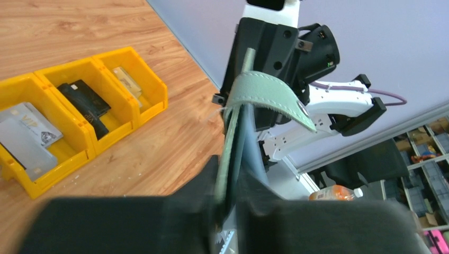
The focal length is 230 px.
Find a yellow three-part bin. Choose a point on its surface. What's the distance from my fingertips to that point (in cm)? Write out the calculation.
Where the fingertips would meet: pixel (227, 157), depth: about 14.9 cm
Yellow three-part bin: pixel (30, 87), depth: about 40.4 cm
Forward = object depth - fingertip depth = 40.4 - 14.9 = 25.5 cm
Right of the fingertips: about -35.3 cm
Down from the fingertips: about -9.3 cm
Straight-line distance = sqrt(forward^2 + right^2 + down^2) = sqrt(25.5^2 + (-35.3)^2 + (-9.3)^2) = 44.5 cm
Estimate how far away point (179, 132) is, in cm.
66.6
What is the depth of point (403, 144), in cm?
484.1
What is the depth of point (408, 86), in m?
0.723
